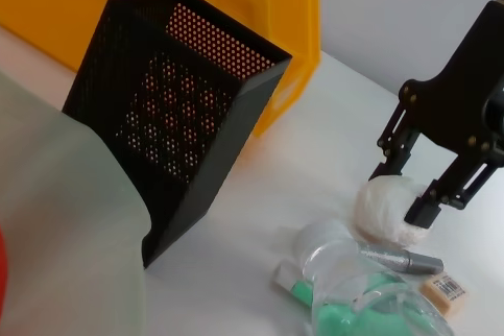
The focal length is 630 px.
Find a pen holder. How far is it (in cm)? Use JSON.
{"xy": [175, 81], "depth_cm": 27.8}
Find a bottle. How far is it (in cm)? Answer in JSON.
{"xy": [367, 313], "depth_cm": 28.0}
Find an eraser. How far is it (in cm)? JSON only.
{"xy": [441, 290], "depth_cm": 39.5}
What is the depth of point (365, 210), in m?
0.419
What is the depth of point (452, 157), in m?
0.669
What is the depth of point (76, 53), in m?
0.435
